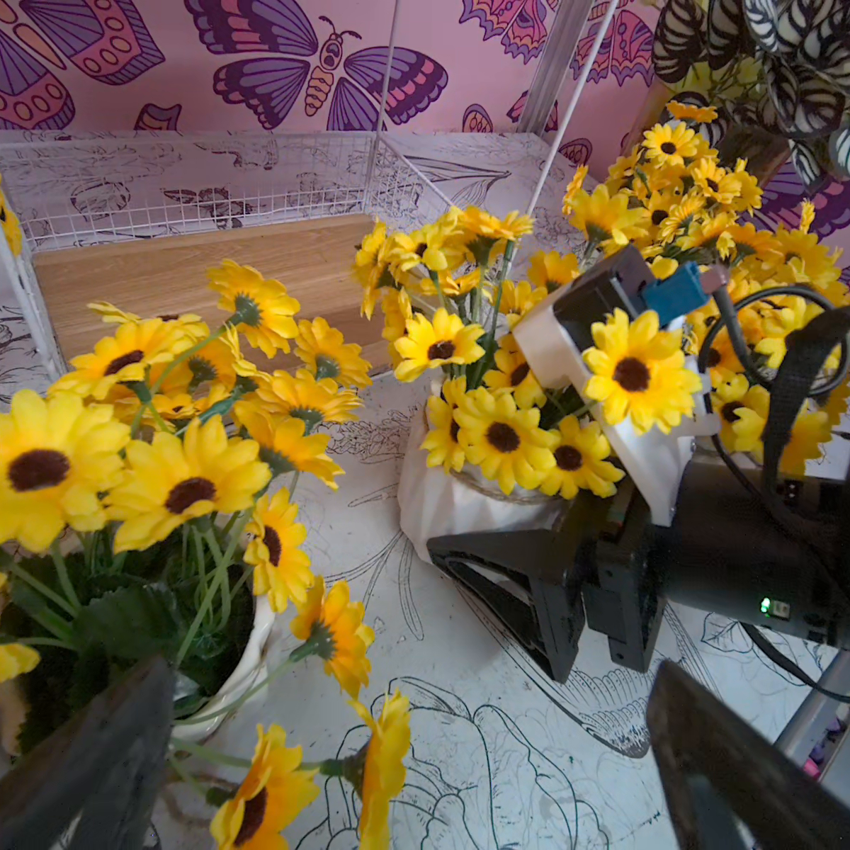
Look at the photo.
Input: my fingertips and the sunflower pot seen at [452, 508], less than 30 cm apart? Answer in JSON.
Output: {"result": true}
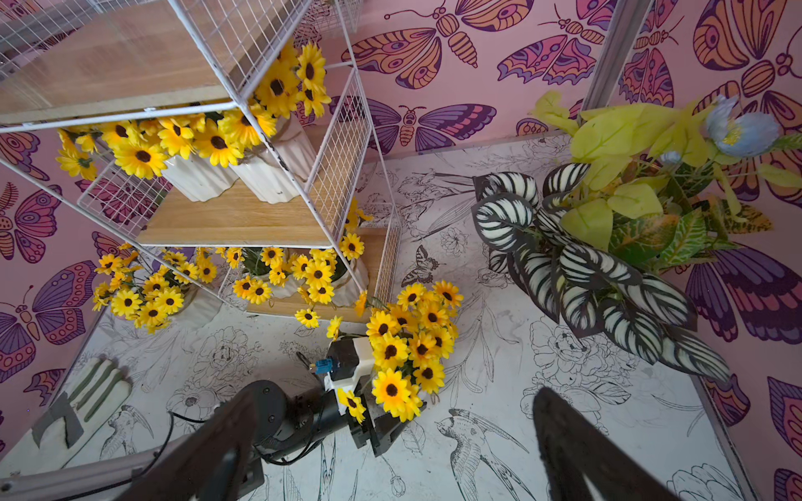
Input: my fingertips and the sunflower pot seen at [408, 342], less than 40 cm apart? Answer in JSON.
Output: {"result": true}
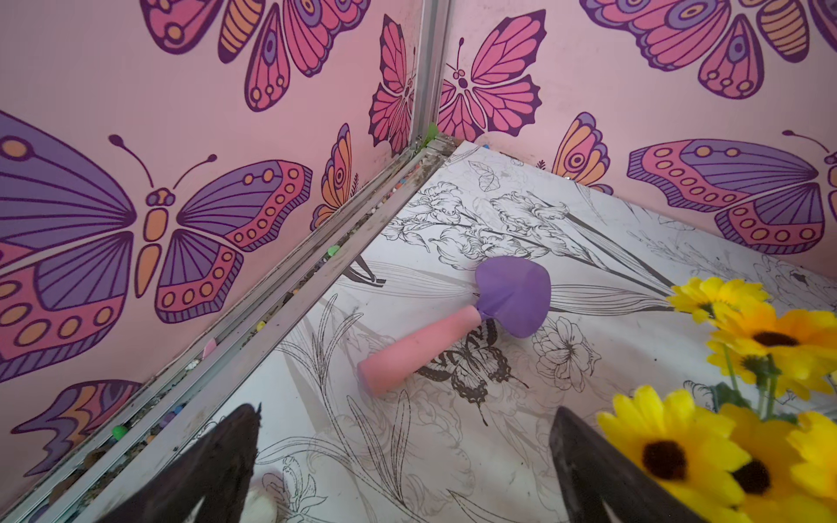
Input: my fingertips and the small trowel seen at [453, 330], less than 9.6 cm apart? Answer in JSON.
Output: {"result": false}
